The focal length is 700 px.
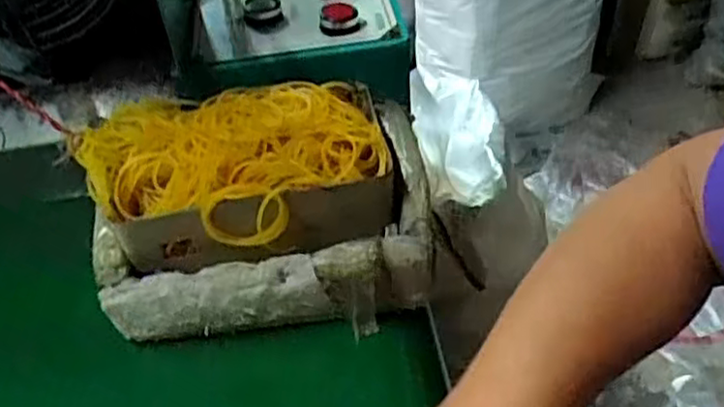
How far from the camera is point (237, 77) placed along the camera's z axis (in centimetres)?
48.1

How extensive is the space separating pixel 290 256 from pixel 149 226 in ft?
0.276

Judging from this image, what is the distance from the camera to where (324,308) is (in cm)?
41.8

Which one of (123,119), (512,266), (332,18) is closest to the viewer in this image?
(123,119)

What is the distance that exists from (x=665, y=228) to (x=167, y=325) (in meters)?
0.278

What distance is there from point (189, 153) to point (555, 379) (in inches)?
9.50

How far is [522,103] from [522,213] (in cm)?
88.9

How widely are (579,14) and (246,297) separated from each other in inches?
50.65

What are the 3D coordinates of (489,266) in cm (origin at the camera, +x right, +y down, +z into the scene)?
(14.5, 7.2, 80.0)

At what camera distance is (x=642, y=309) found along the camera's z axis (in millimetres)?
332

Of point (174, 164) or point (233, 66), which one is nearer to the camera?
point (174, 164)

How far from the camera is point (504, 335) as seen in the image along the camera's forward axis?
0.326 meters

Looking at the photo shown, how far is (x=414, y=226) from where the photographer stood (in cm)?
41.6

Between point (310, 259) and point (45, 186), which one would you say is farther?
point (45, 186)

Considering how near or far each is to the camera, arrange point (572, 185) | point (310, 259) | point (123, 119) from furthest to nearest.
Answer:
point (572, 185) > point (123, 119) > point (310, 259)

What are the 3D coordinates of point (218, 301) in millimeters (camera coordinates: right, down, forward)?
(-83, 56, 404)

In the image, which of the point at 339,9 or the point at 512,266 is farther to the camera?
the point at 512,266

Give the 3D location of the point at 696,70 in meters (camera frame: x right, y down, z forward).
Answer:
(0.859, -0.342, 1.808)

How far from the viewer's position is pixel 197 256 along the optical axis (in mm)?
415

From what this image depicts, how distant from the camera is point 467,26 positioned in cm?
143.2

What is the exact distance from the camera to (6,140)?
504 millimetres

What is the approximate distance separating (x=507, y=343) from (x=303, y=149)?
0.173 m

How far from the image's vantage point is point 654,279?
0.335m
